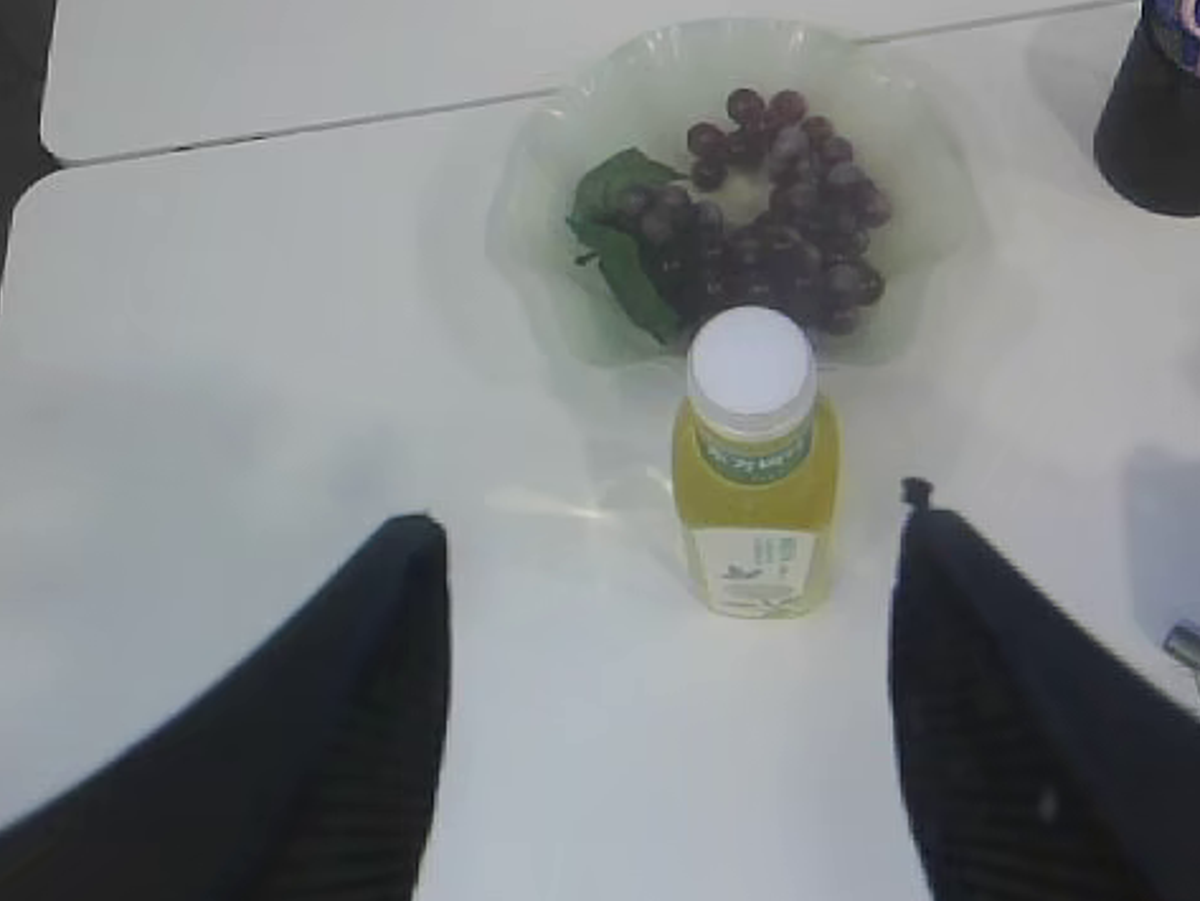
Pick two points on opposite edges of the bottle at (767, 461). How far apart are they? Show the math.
Physical size ≈ 5.8 cm
Edge pixels: (673, 461), (838, 461)
Size in pixels = 838 - 673 = 165 px
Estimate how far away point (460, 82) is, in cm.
72.0
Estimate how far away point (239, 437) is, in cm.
61.9
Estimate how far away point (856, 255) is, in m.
0.588
